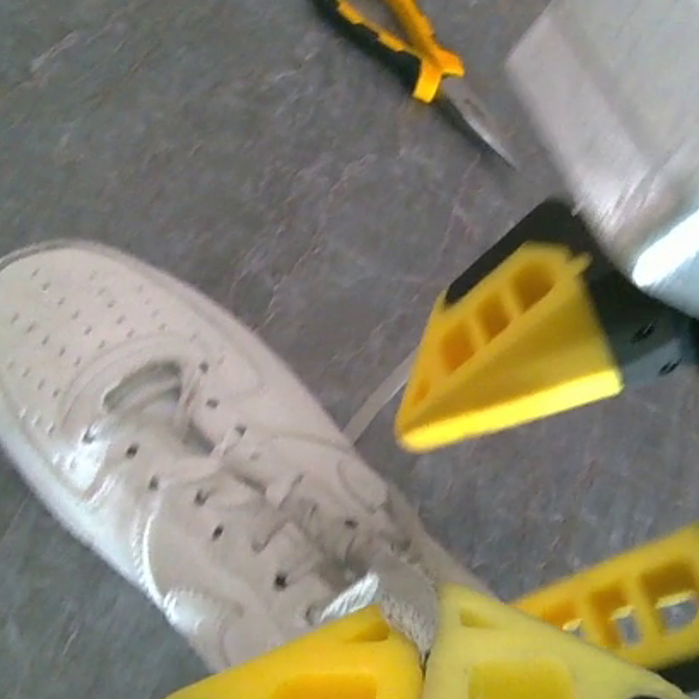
[request] What depth does the camera see the pliers at? Measure in millimetres. Digits only.
[reply] 380
[request] Can I get the width of the shoe? Measure in millimetres. Digits only.
[reply] 95
[request] Give me the range from the camera to the shoe. Measure in millimetres. Digits only.
[reply] 206
[request] How far from the pliers located at [433, 72] is the shoe located at [164, 433]? Measure in millimetres. Digits only.
[reply] 271
